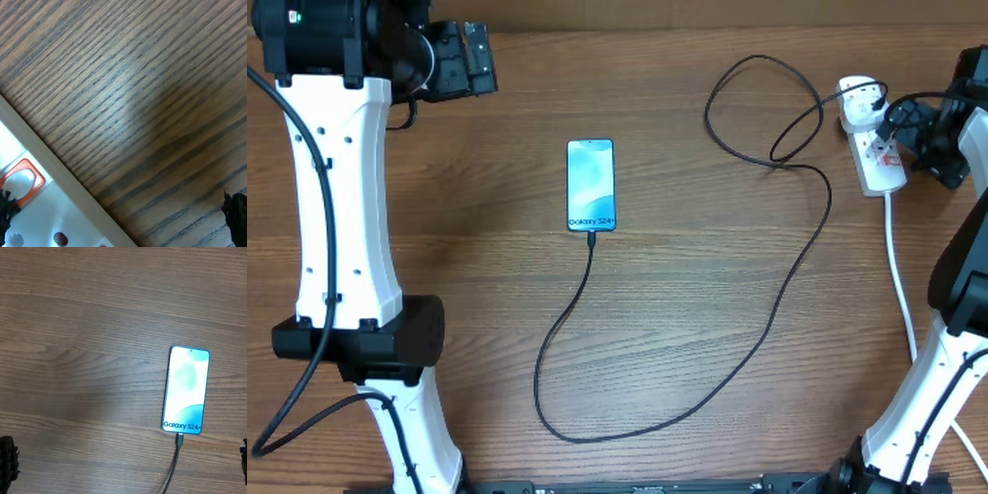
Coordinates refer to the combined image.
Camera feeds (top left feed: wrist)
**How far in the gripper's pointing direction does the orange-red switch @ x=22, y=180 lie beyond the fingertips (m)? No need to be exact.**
0.01 m

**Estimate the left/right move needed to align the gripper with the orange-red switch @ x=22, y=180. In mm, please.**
left by 46 mm

